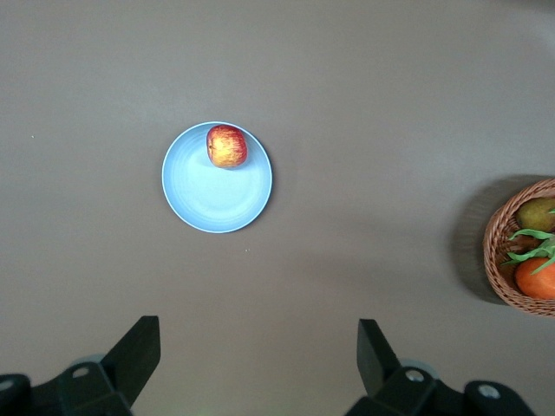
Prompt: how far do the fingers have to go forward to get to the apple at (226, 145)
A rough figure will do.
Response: about 40 centimetres

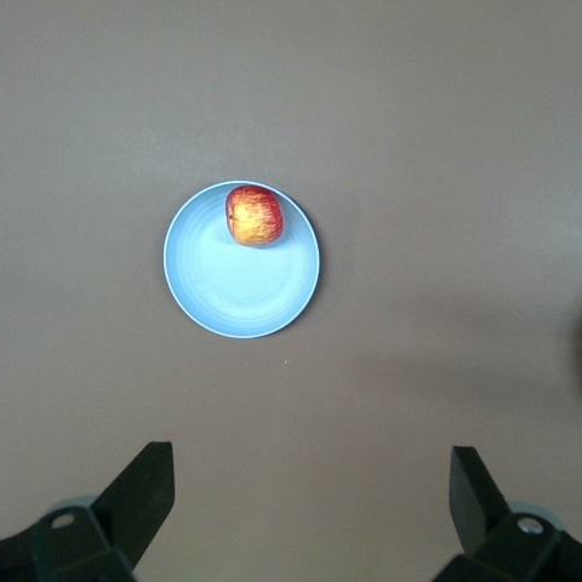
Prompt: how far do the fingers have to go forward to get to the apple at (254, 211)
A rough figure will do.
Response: about 39 centimetres

